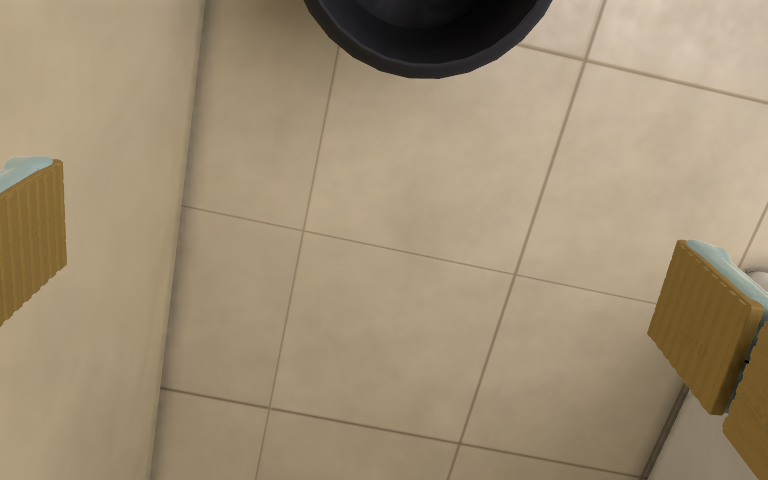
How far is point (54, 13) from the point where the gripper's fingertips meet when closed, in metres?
0.60

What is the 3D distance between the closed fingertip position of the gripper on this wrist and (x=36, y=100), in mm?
588

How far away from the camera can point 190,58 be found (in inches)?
48.35

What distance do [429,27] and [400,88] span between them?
0.12 m

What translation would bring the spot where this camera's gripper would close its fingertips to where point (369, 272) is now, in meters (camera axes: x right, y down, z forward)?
(-0.027, 0.065, 1.251)

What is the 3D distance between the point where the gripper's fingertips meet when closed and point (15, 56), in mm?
545

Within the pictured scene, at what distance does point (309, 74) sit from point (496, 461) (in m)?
0.99

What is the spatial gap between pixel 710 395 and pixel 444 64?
80.7cm

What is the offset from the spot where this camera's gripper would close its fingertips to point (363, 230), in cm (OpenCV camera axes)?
(-3.8, -2.2, 121.4)

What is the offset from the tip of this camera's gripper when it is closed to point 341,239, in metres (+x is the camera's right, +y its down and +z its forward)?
(-0.084, -0.004, 1.222)

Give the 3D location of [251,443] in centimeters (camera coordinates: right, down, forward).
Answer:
(-31.1, 47.7, 162.9)

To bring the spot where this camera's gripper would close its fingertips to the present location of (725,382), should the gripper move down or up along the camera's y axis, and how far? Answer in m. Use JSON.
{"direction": "down", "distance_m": 0.033}

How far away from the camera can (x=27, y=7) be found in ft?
2.02

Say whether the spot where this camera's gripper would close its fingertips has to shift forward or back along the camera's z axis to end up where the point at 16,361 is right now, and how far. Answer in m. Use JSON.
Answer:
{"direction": "forward", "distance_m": 0.546}

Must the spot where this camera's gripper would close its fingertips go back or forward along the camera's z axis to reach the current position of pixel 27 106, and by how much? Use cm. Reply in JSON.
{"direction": "forward", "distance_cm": 45.0}

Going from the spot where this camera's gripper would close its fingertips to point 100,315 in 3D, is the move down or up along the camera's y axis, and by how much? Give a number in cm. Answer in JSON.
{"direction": "down", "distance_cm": 10.7}

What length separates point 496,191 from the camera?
138.6 centimetres

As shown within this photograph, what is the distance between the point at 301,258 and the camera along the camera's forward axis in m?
1.44

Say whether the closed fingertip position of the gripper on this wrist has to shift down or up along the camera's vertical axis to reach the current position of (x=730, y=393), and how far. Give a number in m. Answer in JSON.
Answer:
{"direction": "down", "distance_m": 0.036}

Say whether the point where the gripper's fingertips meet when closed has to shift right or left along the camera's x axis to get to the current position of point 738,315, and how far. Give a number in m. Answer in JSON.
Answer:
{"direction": "right", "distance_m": 0.090}
